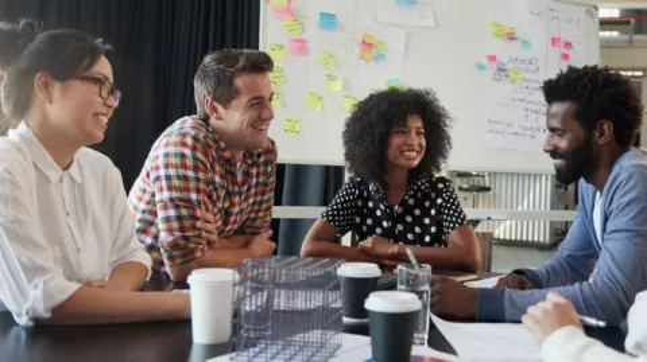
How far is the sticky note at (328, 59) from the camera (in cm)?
293.0
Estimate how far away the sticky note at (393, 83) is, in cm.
301.8
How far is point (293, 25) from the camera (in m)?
2.881
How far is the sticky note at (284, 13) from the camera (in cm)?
286.1
